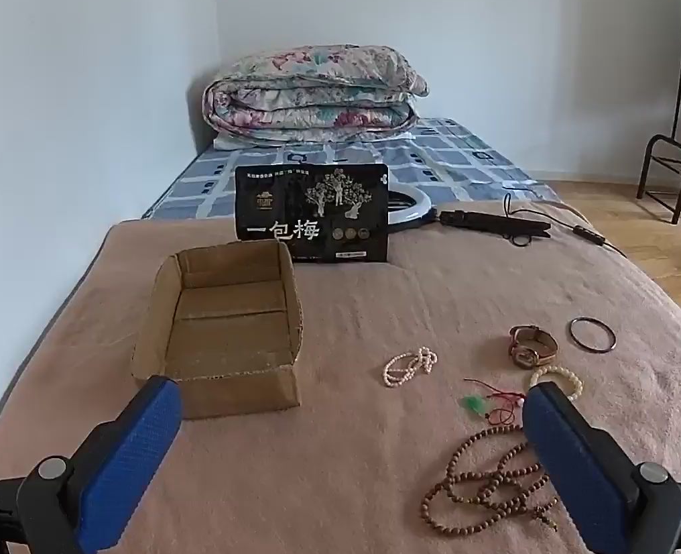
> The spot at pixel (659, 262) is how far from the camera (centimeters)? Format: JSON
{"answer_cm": 122.7}
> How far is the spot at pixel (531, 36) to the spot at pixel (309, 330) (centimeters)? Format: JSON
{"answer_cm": 184.0}
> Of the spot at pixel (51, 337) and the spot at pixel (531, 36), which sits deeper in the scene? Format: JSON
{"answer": "spot at pixel (531, 36)"}
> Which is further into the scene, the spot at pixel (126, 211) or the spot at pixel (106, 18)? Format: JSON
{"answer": "spot at pixel (126, 211)"}
